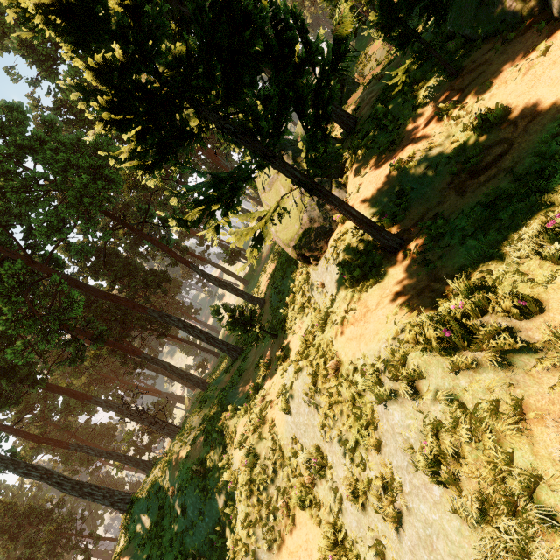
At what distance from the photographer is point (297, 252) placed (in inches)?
427

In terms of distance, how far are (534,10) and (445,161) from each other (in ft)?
12.1

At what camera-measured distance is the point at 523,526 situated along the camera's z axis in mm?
2395

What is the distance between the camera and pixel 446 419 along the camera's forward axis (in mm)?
3262

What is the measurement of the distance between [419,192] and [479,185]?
1.52 m

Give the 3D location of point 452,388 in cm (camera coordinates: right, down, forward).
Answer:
(209, 132, 339)

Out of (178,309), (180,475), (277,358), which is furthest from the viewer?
(178,309)

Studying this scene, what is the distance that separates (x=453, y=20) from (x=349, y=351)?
1024 centimetres

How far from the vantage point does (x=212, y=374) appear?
33.8 m

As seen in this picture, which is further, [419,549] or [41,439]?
[41,439]

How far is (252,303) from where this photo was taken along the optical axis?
69.9 ft

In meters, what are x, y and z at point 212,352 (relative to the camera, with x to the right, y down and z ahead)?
(-10.36, 11.03, 42.78)

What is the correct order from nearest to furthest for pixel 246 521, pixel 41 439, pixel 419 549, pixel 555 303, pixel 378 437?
1. pixel 555 303
2. pixel 419 549
3. pixel 378 437
4. pixel 246 521
5. pixel 41 439

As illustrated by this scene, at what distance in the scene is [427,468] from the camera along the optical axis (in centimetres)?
332

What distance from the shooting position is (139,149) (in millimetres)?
4559

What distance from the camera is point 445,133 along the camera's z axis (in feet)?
23.0

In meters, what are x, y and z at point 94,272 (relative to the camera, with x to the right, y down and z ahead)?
(-23.01, -0.92, 34.66)

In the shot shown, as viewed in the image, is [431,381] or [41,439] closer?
[431,381]

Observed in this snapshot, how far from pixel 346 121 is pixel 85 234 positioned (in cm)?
2059

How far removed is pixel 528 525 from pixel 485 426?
2.61 feet

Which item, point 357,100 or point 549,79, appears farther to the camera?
point 357,100

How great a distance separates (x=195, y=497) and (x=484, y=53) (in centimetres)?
1874

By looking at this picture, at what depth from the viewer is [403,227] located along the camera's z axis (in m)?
7.01
